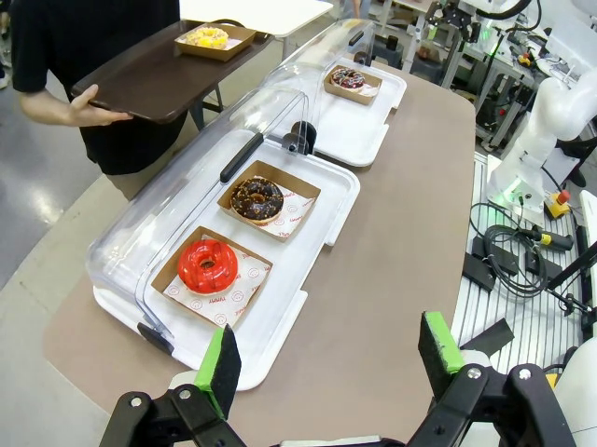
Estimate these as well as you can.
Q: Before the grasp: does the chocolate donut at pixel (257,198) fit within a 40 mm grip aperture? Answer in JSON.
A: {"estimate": false}
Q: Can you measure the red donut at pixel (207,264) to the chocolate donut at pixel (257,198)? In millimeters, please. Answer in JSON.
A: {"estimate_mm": 155}
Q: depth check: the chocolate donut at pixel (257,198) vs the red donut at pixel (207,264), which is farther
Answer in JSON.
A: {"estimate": "chocolate donut"}
